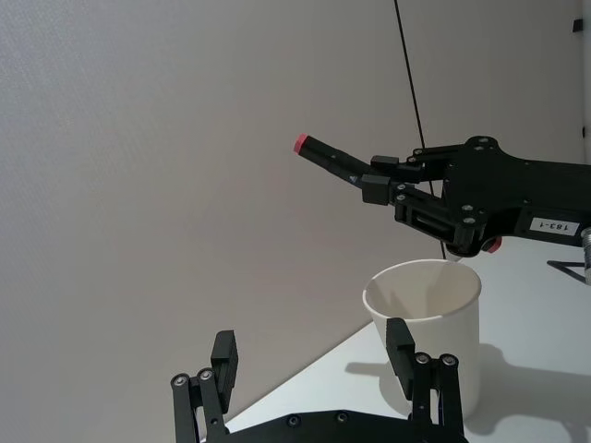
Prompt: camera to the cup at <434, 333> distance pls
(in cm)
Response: About 24.6 cm

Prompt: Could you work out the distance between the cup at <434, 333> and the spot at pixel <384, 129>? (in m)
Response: About 0.246 m

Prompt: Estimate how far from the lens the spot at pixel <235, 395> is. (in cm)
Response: About 35.9 cm

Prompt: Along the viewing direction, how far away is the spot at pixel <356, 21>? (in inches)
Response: About 15.0 in

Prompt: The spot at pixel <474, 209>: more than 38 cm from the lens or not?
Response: No

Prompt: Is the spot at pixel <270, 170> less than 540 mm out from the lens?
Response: Yes

